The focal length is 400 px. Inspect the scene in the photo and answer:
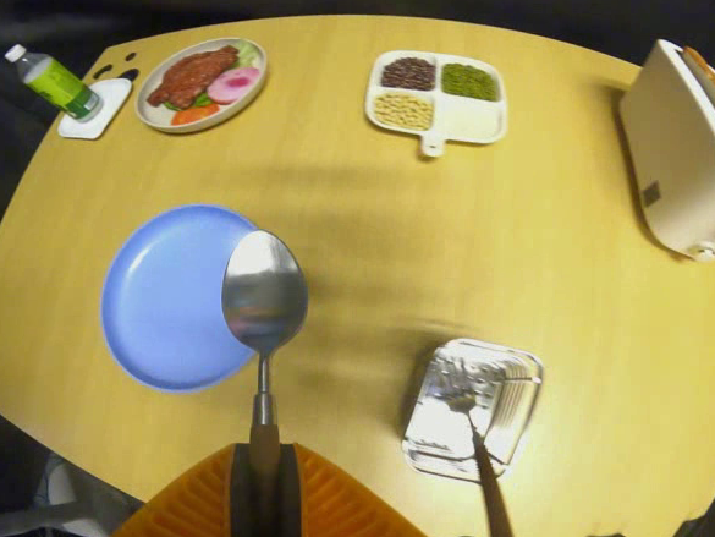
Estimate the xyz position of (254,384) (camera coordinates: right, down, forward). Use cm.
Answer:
(-9.4, 12.6, 35.3)

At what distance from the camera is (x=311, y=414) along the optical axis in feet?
1.116

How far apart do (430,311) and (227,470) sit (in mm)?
279

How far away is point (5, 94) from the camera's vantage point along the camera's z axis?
0.659 meters

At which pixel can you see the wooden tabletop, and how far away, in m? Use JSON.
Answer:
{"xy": [577, 327], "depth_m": 0.336}

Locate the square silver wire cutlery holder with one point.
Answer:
[472, 407]

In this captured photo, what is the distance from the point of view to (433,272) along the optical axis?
1.232 feet

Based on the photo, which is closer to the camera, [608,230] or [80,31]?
[608,230]

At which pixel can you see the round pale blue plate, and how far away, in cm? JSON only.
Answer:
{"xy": [168, 295], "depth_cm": 38.7}

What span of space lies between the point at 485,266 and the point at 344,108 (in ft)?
0.894

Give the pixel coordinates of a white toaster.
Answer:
[700, 157]

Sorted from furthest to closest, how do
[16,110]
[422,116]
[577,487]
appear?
[16,110], [422,116], [577,487]

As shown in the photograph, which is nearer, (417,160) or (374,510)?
(374,510)

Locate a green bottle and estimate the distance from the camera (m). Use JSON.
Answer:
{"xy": [54, 80], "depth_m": 0.425}

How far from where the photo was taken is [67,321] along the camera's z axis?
406mm

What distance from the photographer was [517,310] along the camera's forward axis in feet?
1.158

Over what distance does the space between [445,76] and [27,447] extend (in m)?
1.768

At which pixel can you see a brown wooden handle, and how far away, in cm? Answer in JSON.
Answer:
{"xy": [267, 454], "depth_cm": 11.7}

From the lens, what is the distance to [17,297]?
1.412ft

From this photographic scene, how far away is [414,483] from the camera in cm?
30.6

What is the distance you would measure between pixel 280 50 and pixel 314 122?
19.9cm

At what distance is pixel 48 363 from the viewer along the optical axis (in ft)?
1.268

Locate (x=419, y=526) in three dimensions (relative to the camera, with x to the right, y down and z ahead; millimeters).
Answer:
(72, 260, 289)
